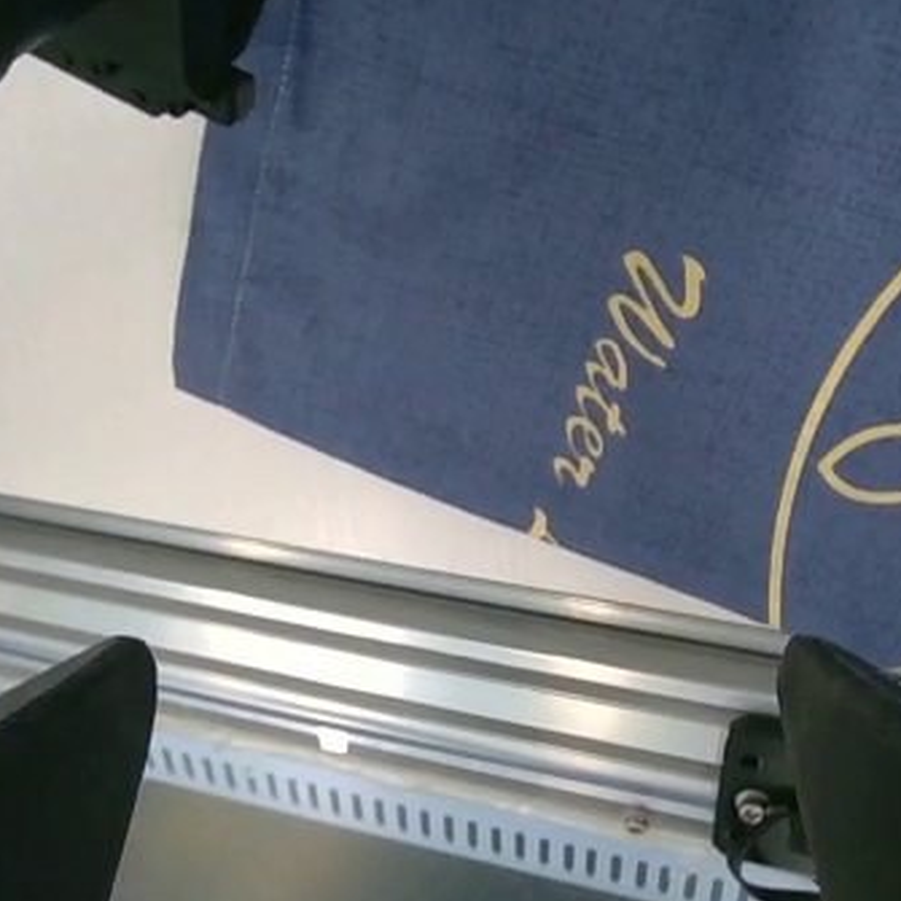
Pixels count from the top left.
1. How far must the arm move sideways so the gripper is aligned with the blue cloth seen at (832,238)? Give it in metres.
0.098 m to the right
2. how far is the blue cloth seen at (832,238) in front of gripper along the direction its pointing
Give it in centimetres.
Roughly 15.8 cm
